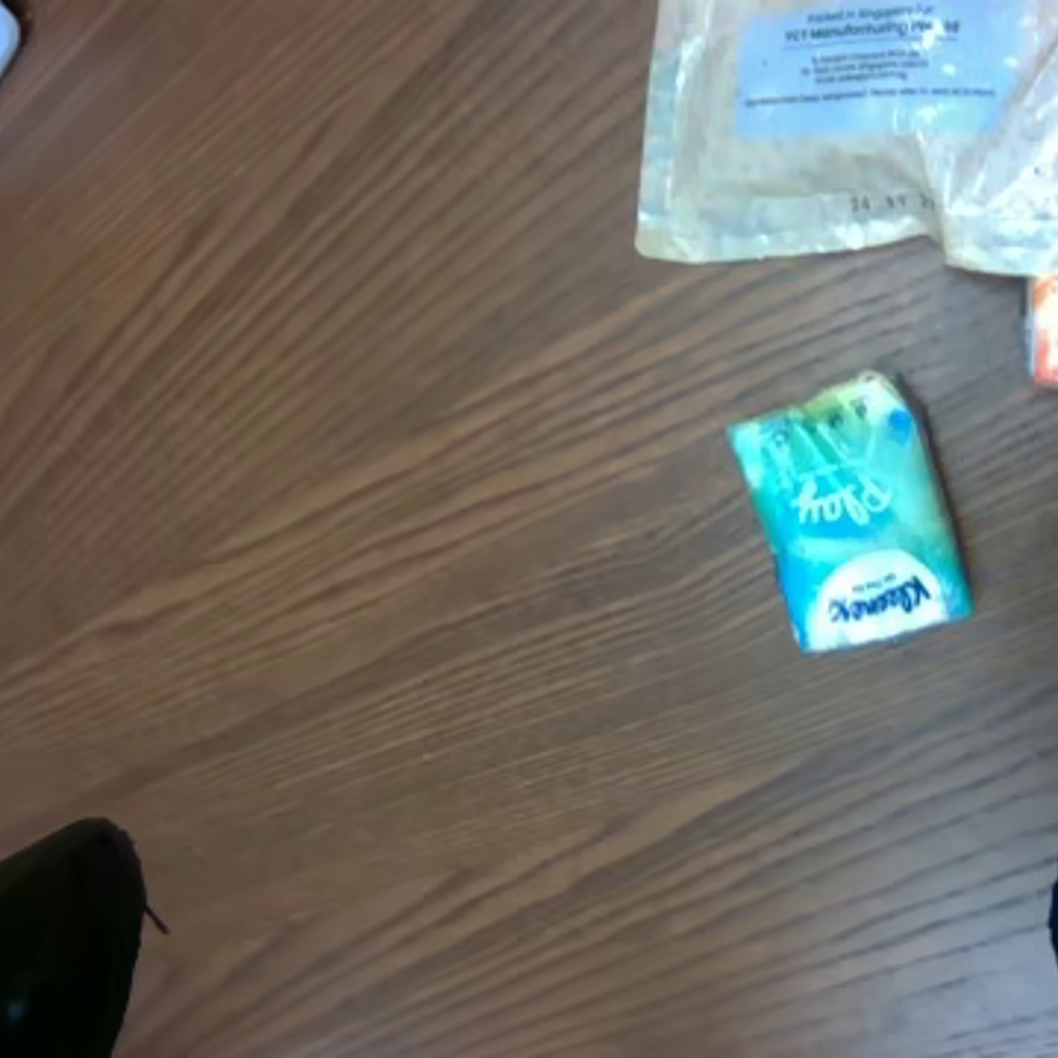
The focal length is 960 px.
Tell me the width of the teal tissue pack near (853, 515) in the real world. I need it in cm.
5.0
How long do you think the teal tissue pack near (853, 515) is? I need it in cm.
7.2
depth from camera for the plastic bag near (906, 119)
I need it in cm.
25.1
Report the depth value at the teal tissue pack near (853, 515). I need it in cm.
26.8
